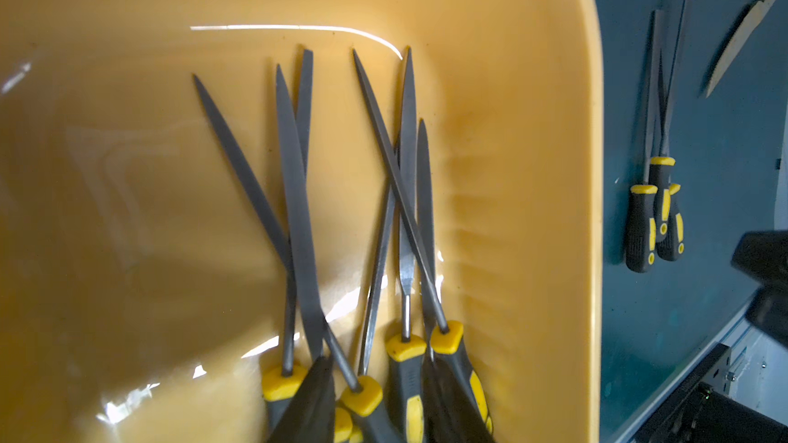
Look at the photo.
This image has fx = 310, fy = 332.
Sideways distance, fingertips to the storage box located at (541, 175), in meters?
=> From here, 0.050 meters right.
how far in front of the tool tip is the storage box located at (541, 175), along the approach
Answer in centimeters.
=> Around 2.9 centimeters to go.
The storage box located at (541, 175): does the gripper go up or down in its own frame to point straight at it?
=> Shift up.
